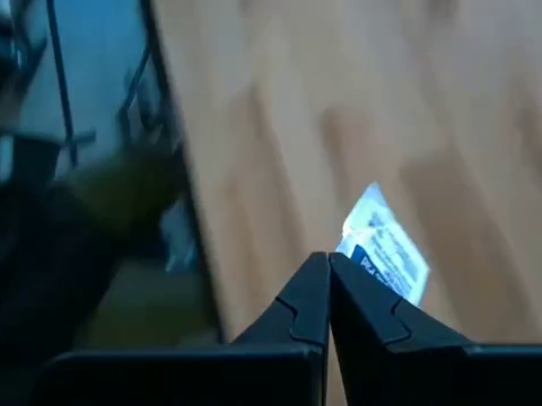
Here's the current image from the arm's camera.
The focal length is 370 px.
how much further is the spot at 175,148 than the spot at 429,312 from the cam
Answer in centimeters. 11.7 centimeters
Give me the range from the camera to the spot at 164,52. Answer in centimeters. 39.6 centimeters
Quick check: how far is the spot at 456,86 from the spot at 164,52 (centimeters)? 29.7 centimeters
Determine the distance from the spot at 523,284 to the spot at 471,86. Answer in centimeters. 12.8 centimeters
